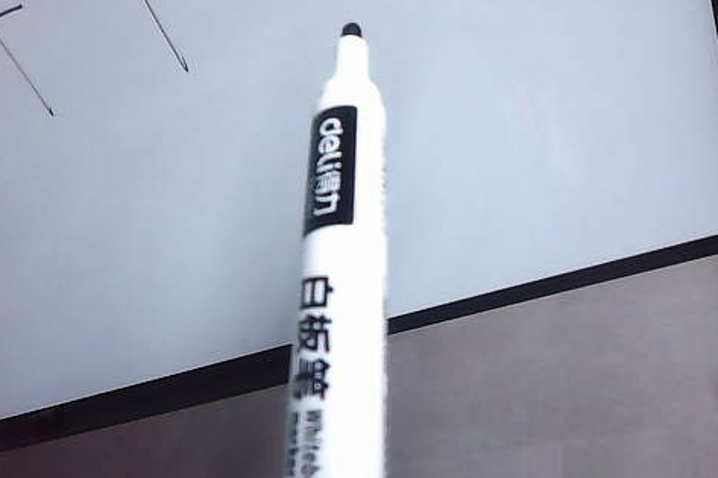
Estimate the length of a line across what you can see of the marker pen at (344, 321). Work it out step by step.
Actual size ≈ 1.4 cm
Edges: (298, 318), (384, 324)
Size in pixels = √((384 - 298)² + (324 - 318)²) = 86 px
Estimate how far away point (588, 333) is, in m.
1.372
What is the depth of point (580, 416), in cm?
124.4
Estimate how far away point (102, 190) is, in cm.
46.5
